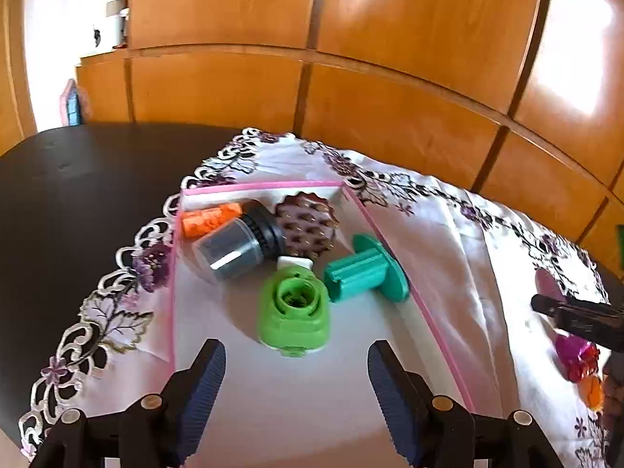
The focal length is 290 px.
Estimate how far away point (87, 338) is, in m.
0.190
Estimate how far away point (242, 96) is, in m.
0.471
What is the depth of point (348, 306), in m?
0.243
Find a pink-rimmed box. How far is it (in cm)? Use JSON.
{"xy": [296, 440], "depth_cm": 16.4}
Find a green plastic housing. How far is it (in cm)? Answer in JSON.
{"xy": [293, 316], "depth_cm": 18.9}
